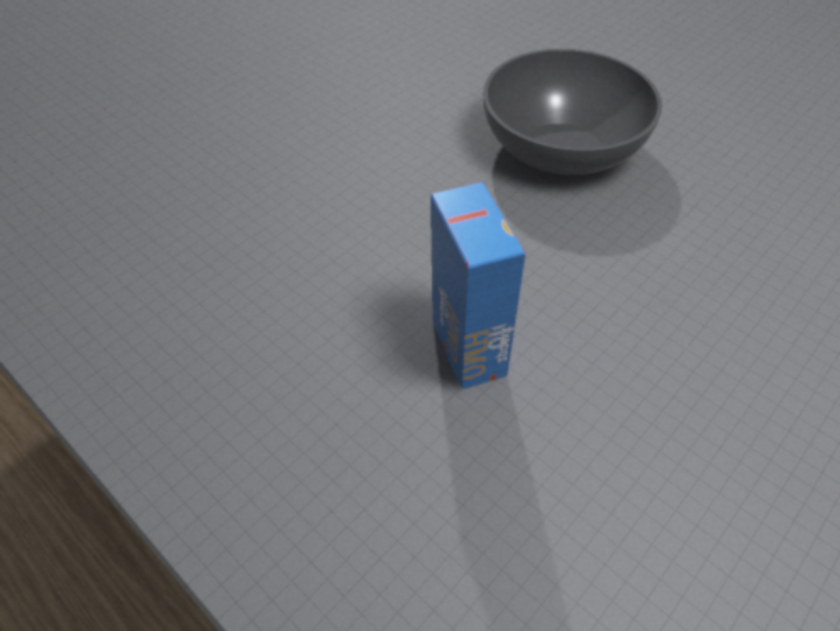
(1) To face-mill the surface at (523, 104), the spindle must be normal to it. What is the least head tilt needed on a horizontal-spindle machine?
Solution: 46 degrees
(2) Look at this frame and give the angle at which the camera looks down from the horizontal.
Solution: 51 degrees
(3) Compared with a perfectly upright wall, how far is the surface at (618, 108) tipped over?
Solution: 41 degrees
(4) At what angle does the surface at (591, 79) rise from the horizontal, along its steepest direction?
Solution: 64 degrees
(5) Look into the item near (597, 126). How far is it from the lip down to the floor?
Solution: 3.8 centimeters
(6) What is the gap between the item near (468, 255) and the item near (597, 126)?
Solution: 9.9 centimeters
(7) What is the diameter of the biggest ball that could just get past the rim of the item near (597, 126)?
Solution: 10.6 centimeters
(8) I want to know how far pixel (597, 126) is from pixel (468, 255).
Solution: 23.9 centimeters
